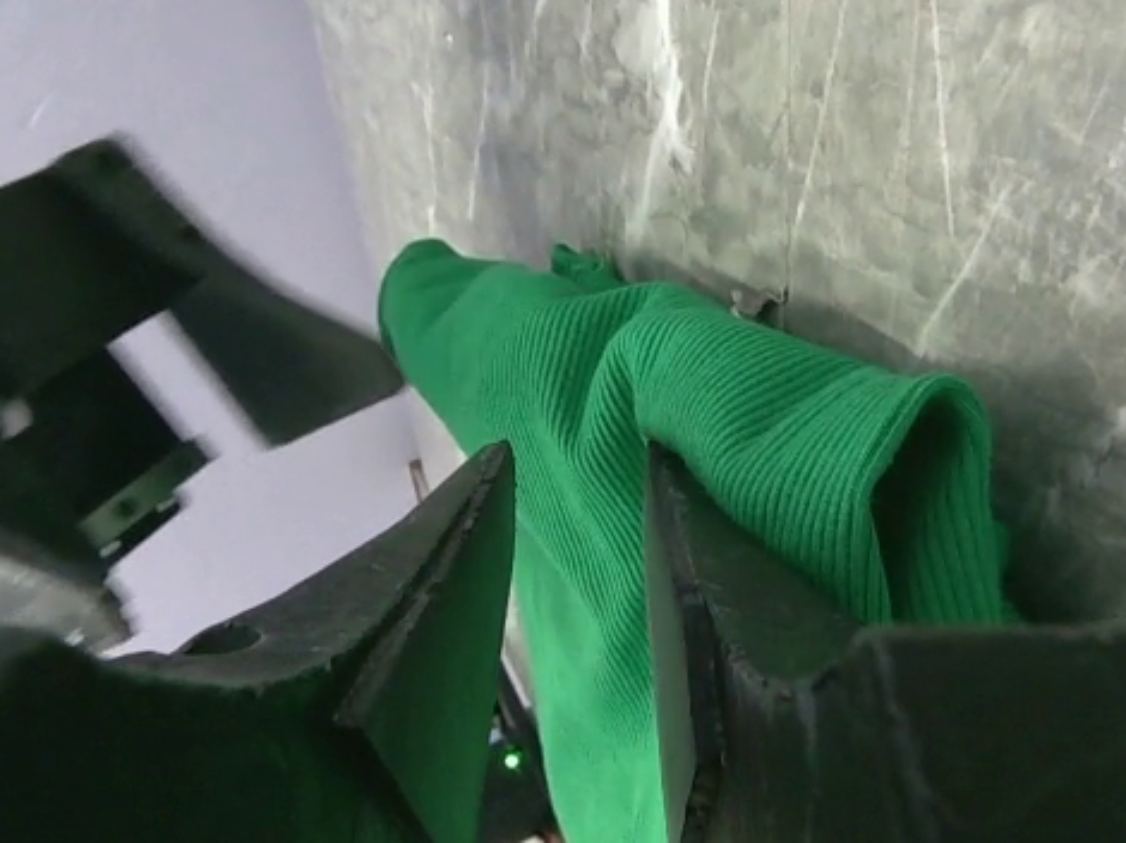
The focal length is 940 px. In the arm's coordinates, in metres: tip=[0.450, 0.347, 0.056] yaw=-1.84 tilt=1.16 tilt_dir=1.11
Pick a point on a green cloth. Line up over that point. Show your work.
Green cloth: pixel (849, 463)
Going straight down, the gripper lands at: (597, 454)
Offset right in the image ≈ 0.041 m
Offset up in the image ≈ 0.034 m
Image right, in the arm's axes = (cos(yaw), sin(yaw)) = (cos(-1.84), sin(-1.84)) = (-0.266, -0.964)
Image up, in the arm's axes = (-sin(yaw), cos(yaw)) = (0.964, -0.266)
Move = offset right · image right + offset up · image up = 0.041 · (-0.266, -0.964) + 0.034 · (0.964, -0.266) = (0.022, -0.049) m
New position = tip + move = (0.450, 0.347) + (0.022, -0.049) = (0.472, 0.298) m
Distance to move = √(0.022² + (-0.049)²) = 0.054 m
Lined up before the move (within 0.02 m)? 0.054 ≥ 0.02, so no
